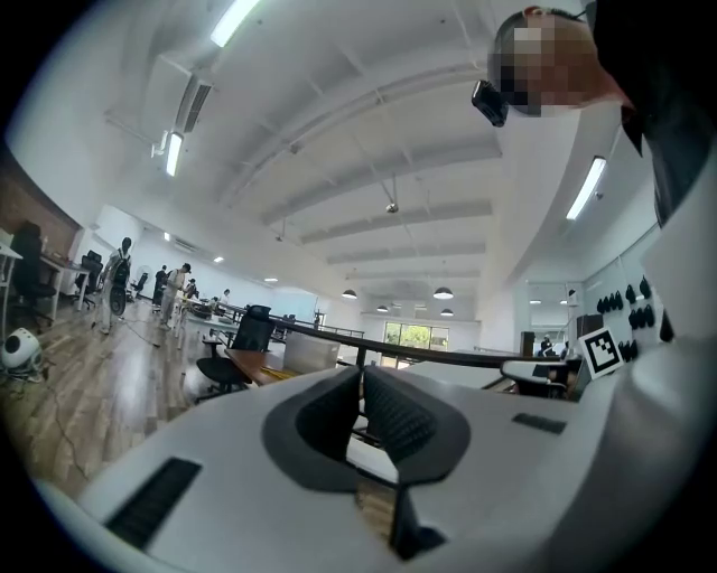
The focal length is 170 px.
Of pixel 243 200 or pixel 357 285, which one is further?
pixel 357 285

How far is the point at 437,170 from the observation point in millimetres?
2207

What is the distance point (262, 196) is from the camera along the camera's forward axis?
132.87 inches

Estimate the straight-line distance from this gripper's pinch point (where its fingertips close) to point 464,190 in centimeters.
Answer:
375.0

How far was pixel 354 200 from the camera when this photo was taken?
349.8cm

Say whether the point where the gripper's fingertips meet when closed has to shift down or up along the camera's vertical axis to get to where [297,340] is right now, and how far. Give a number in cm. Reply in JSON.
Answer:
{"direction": "down", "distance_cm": 32.2}

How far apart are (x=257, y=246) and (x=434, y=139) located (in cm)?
480.9

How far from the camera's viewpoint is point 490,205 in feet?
9.25

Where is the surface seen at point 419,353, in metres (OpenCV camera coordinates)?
(0.415, 0.467, 1.067)

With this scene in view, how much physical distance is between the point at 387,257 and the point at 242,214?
441.8 centimetres

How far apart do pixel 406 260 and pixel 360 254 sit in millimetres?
1543

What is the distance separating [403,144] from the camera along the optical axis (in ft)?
6.72

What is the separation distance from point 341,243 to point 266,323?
398.6 cm

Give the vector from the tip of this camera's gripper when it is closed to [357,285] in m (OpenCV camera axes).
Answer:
(-0.030, -0.008, 6.324)

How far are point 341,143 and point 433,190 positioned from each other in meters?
1.89

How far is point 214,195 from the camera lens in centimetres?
309.2

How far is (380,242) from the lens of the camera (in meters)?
4.90

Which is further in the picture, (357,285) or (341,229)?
(357,285)

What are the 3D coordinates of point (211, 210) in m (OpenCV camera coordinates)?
(-3.608, -1.815, 3.165)

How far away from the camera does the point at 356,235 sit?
4714 mm

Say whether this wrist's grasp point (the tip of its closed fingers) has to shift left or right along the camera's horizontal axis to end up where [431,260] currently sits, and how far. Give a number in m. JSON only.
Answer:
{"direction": "right", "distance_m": 2.251}

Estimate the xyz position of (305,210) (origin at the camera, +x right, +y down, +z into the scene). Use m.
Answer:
(-1.347, -1.876, 3.978)

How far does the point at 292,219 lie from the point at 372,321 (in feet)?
13.76

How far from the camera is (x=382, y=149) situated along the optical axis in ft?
7.21

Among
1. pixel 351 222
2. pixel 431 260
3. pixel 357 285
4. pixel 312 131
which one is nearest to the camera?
pixel 312 131

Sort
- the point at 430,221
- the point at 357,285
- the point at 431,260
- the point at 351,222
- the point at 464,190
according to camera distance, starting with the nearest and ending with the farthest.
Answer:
the point at 464,190 → the point at 430,221 → the point at 351,222 → the point at 431,260 → the point at 357,285

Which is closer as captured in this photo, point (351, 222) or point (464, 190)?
point (464, 190)
